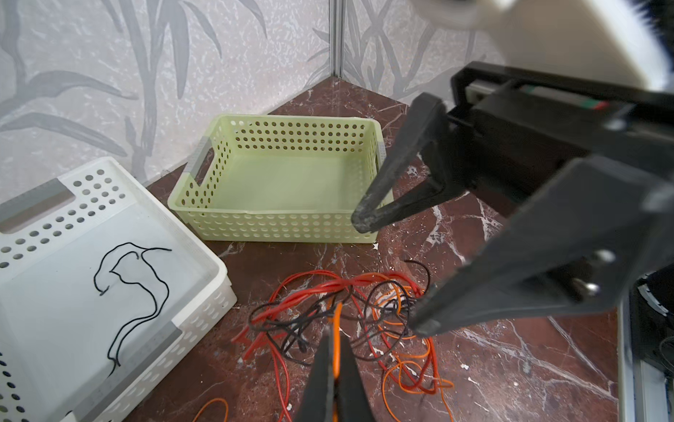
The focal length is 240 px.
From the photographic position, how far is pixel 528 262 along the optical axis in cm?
7.5

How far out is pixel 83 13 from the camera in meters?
0.325

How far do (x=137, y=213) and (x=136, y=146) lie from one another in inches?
4.89

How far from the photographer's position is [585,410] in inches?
10.41

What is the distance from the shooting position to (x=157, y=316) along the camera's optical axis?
0.305 meters

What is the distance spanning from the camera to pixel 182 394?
263mm

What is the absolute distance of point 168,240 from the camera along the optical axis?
1.213 ft

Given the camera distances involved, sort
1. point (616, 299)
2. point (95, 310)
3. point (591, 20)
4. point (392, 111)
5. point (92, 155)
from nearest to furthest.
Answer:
point (591, 20) → point (616, 299) → point (95, 310) → point (92, 155) → point (392, 111)

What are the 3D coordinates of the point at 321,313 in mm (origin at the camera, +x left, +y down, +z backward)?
(19, 119, -301)

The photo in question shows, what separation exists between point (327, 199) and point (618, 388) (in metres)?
0.424

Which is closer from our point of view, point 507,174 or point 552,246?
point 552,246

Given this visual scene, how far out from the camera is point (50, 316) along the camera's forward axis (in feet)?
0.984

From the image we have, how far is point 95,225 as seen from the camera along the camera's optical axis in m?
0.382

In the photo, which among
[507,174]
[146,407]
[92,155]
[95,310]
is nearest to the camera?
[507,174]

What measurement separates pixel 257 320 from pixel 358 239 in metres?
0.172

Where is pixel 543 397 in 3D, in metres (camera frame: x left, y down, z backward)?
(-0.229, 0.192, -0.270)

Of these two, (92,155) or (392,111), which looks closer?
(92,155)

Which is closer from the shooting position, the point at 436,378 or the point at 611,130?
the point at 611,130

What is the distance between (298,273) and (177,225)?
0.162 m

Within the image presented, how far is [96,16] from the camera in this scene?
0.335 metres

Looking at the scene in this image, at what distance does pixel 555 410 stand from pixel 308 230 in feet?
1.107

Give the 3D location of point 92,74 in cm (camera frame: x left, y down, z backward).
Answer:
(36.0, -18.8, -35.6)

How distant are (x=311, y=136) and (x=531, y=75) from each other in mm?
396
